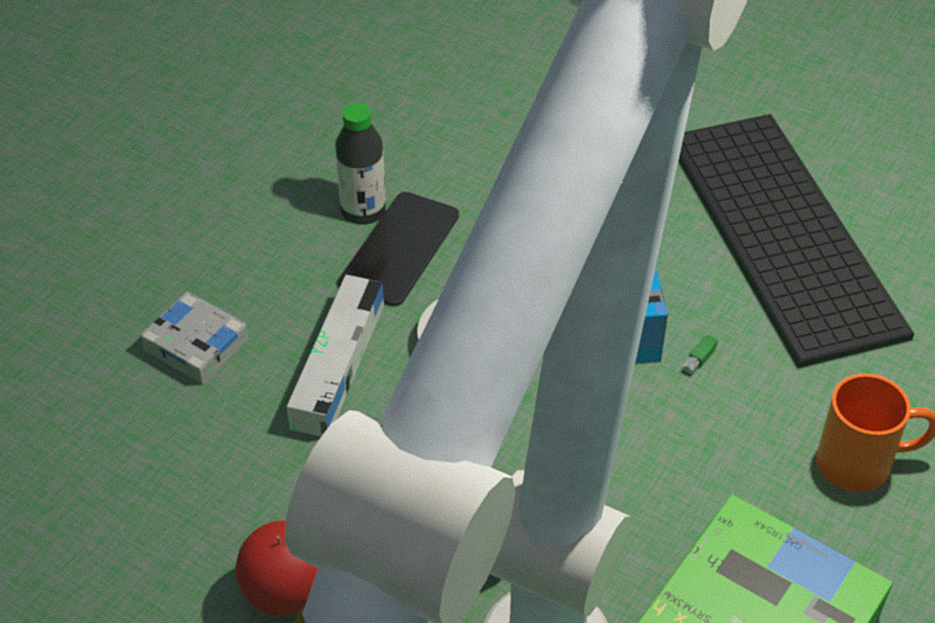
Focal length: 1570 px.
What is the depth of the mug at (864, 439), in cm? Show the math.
Real span ≈ 11.1 cm
Edge pixels: (832, 483), (901, 390)
Span in the image = √((901 − 832)² + (483 − 390)²) = 116 px
Distance = focal length × real span / span in the image = 1570 × 11.1 / 116 = 150.2 cm
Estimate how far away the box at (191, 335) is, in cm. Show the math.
Real span ≈ 8.4 cm
Edge pixels: (160, 317), (229, 357)
Span in the image = √((229 − 160)² + (357 − 317)²) = 80 px
Distance = focal length × real span / span in the image = 1570 × 8.4 / 80 = 164.8 cm
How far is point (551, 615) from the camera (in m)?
1.27
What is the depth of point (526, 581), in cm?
122.5
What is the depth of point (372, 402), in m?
1.58
